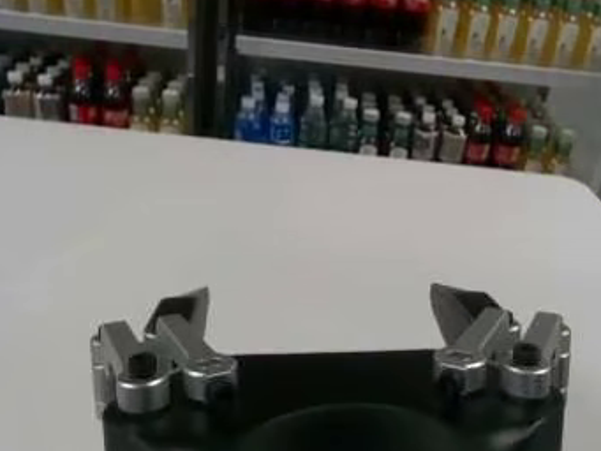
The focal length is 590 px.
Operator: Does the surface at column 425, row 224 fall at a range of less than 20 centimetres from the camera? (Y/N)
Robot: N
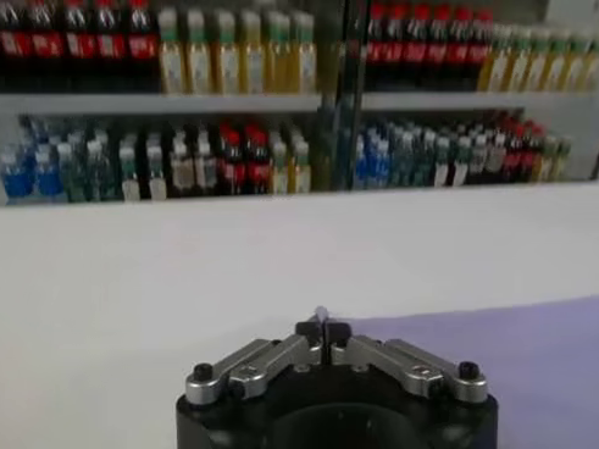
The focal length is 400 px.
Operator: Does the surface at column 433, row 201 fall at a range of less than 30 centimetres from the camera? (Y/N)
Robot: N
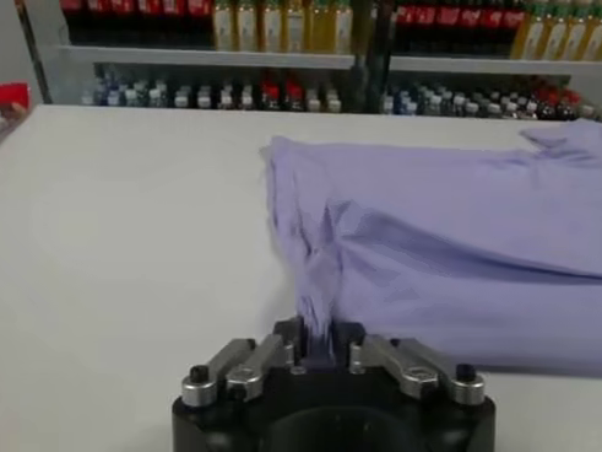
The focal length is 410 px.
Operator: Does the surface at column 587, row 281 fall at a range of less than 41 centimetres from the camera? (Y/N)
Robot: Y
